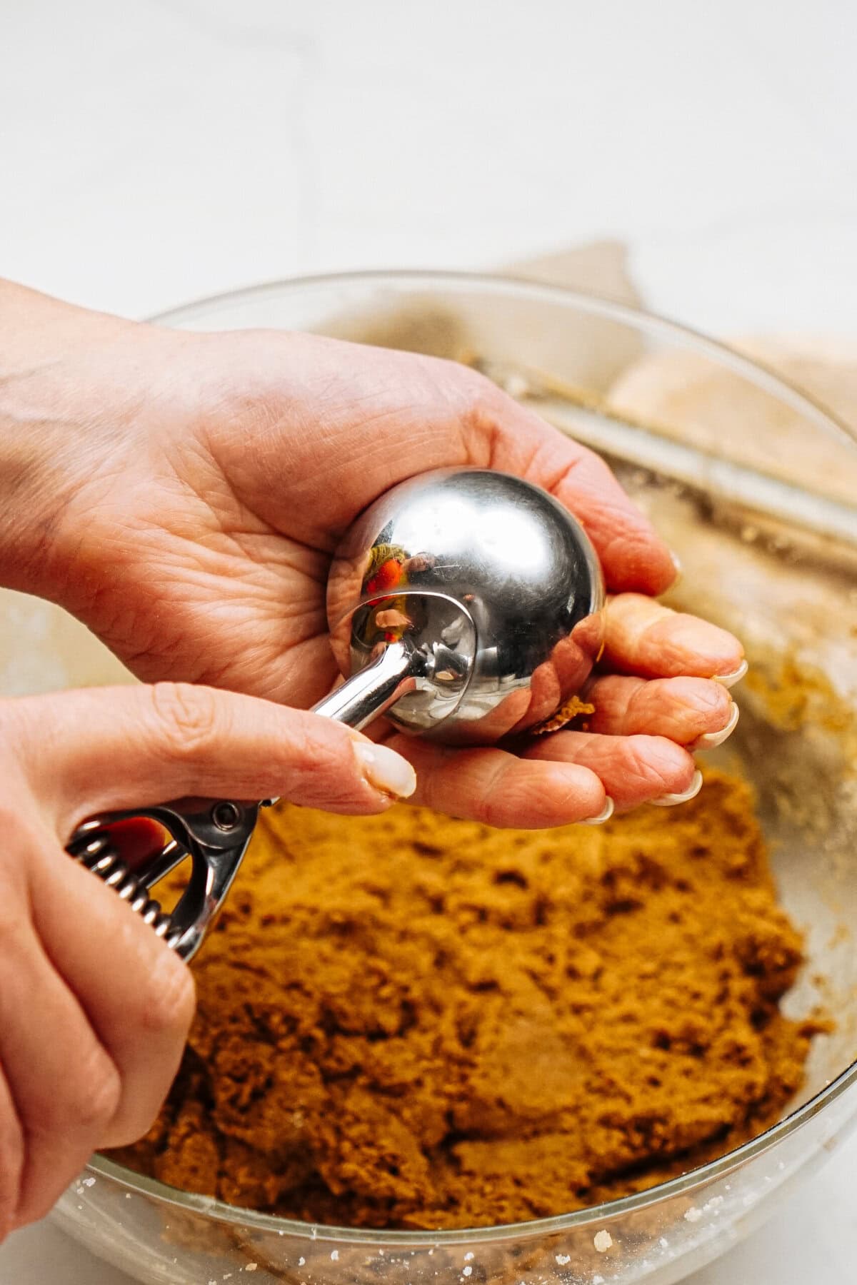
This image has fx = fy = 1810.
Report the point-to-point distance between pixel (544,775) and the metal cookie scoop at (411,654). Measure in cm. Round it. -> 3
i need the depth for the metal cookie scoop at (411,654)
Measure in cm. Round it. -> 33
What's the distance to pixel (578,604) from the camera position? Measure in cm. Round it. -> 34
